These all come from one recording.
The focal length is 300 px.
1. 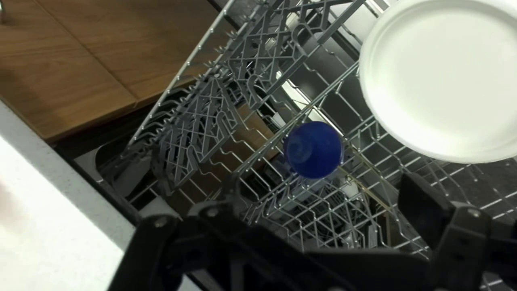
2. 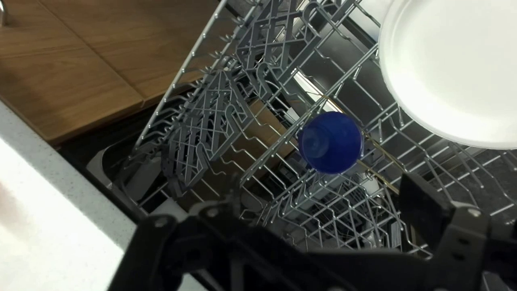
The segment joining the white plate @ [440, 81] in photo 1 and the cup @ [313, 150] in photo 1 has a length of 16.9 centimeters.
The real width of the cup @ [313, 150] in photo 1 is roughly 7.9 centimeters.
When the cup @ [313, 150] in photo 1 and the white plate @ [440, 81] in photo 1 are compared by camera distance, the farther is the cup.
